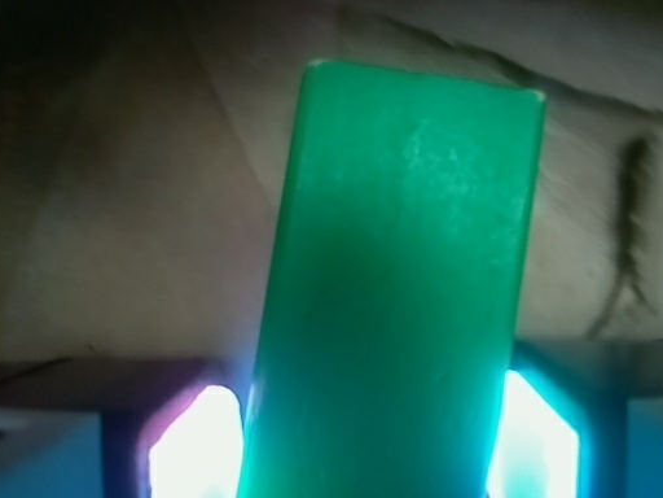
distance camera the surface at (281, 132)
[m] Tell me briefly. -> Close to 0.082 m.
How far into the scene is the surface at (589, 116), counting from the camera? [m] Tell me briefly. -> Depth: 0.080 m.
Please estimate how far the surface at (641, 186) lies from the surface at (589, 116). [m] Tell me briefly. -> I get 0.017 m.
